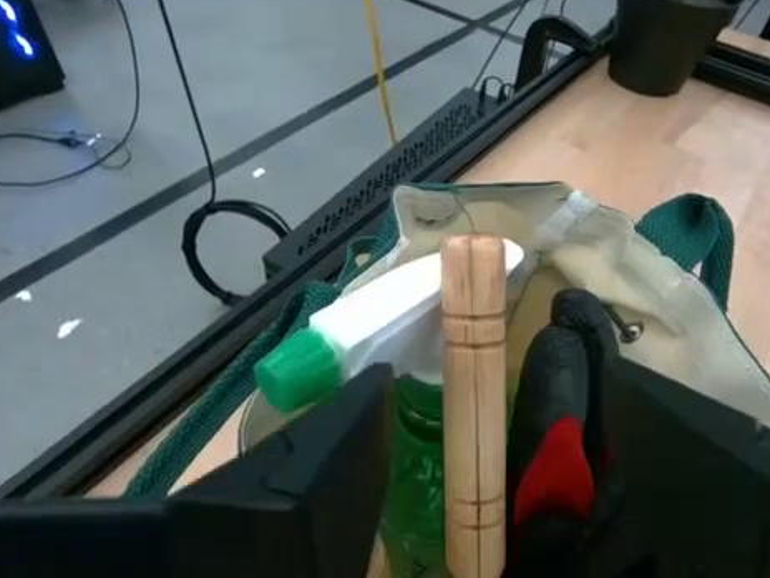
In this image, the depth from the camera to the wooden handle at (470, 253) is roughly 5 inches.
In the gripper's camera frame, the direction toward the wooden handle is up.
